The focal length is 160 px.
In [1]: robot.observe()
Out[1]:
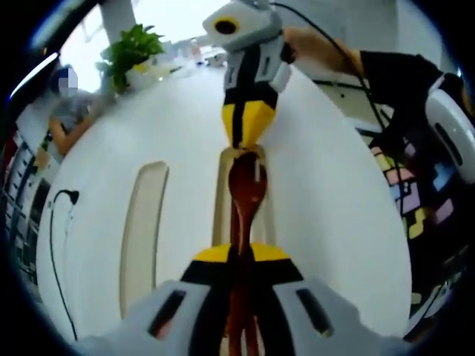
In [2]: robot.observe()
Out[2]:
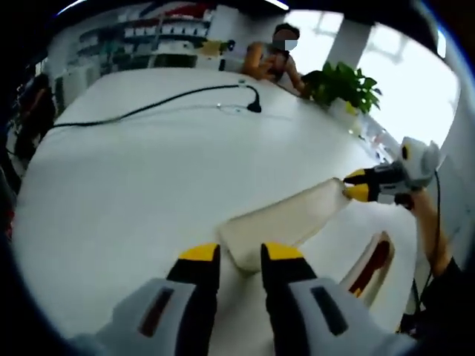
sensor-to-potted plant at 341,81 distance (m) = 0.605
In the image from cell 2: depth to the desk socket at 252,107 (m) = 0.350
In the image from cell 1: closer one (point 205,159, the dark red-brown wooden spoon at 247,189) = dark red-brown wooden spoon at 247,189
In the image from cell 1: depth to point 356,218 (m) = 0.126
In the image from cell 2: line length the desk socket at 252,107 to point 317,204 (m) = 0.271
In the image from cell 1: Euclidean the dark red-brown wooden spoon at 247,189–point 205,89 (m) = 0.337
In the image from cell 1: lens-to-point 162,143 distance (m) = 0.241
